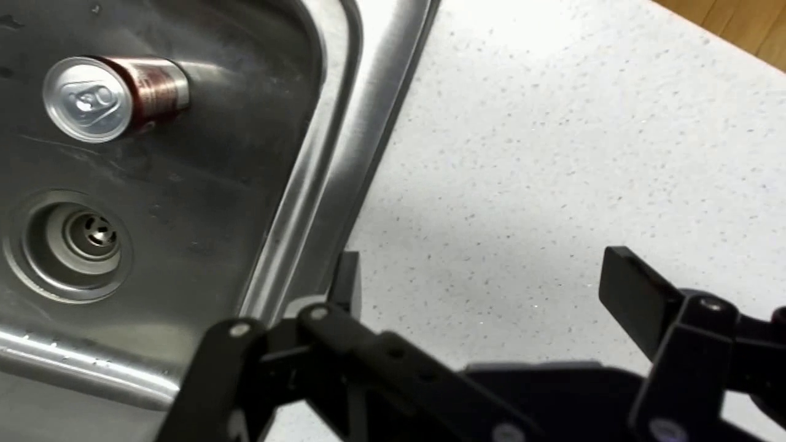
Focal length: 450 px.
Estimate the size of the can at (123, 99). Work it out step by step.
Real size ≈ 10.7 cm
Endpoints: (43, 99), (189, 99)
Size in pixels = 189 - 43 = 146 px
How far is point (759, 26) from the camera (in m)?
0.340
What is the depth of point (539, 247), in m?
0.322
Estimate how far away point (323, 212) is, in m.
0.299
